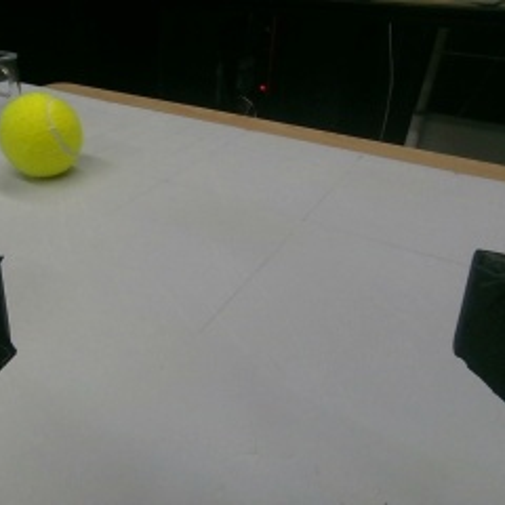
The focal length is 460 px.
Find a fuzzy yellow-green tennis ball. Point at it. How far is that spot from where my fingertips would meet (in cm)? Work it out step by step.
Where the fingertips would meet: pixel (229, 279), depth ≈ 11.2 cm
Fuzzy yellow-green tennis ball: pixel (41, 127), depth ≈ 34.4 cm
Ahead = object depth − fingertip depth = 34.4 − 11.2 = 23.2 cm
Right of the fingertips ≈ -12.3 cm
Down from the fingertips ≈ -10.1 cm
Straight-line distance = √(ahead² + right² + down²) = √(23.2² + (-12.3)² + (-10.1)²) = 28.1 cm
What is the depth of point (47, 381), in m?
0.199
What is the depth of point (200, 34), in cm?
145.6
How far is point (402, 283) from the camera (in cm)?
26.2
